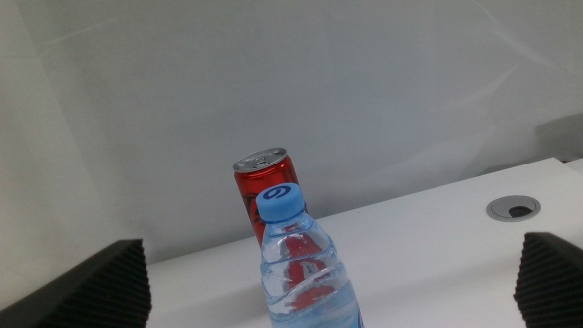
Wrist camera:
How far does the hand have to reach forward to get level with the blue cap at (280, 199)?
164 mm

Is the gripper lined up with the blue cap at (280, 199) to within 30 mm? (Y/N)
N

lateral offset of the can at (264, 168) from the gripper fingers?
55 mm left

